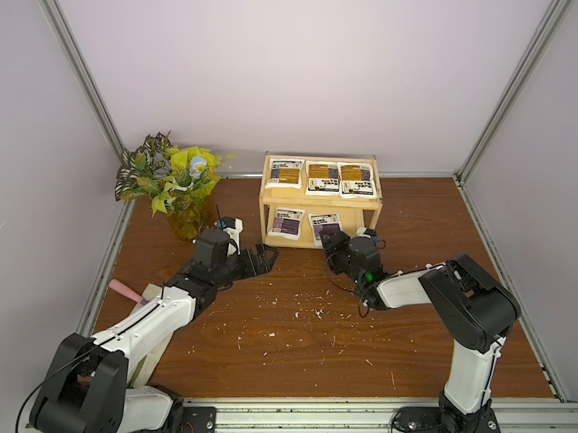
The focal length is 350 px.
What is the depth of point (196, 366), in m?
0.841
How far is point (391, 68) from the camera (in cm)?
99.3
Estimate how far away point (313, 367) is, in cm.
83.2
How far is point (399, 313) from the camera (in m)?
0.725
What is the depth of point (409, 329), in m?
0.888
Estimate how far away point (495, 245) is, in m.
1.112
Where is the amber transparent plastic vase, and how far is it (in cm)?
(188, 216), 107.9 cm
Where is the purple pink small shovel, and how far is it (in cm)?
(125, 290), 94.6 cm
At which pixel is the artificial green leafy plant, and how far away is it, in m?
(156, 170), 1.019 m
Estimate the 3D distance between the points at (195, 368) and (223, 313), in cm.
14.9
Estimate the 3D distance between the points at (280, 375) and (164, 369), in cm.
28.0
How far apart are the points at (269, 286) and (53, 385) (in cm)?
59.8
